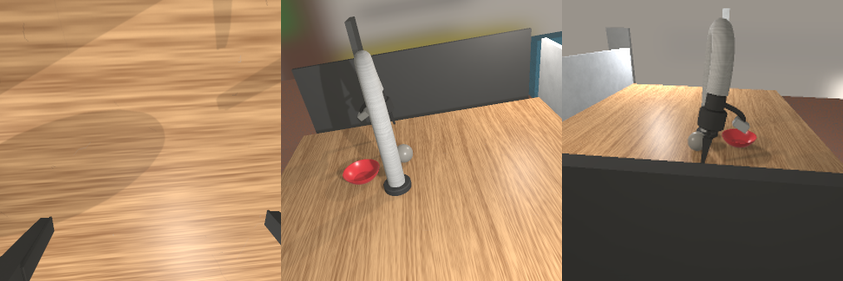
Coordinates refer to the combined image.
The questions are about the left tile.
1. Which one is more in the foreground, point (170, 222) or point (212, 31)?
Point (212, 31) is in front.
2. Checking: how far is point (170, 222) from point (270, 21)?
Just about 14.6 cm.
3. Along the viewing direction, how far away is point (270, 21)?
That's 13.5 cm.
